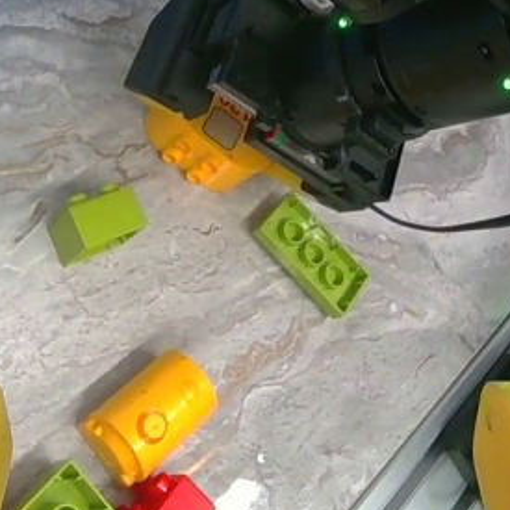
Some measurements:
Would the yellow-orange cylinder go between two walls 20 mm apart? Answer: No.
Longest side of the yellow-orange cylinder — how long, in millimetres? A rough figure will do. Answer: About 53 mm.
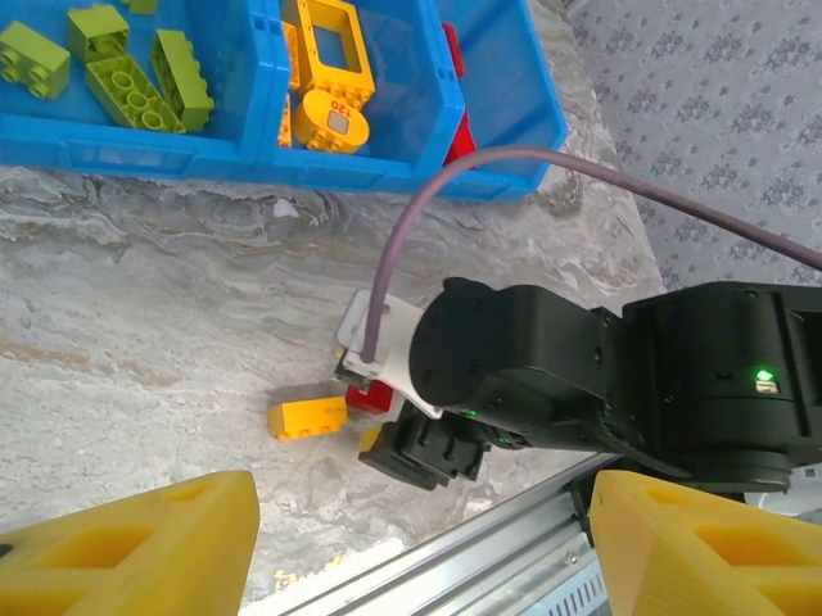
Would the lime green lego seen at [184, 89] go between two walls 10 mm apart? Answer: No.
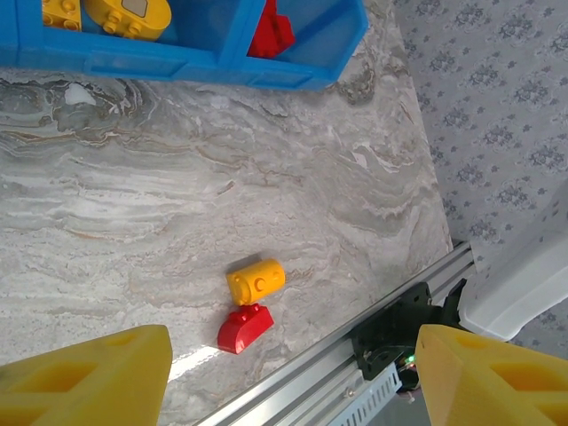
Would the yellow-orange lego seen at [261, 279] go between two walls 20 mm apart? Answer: No.
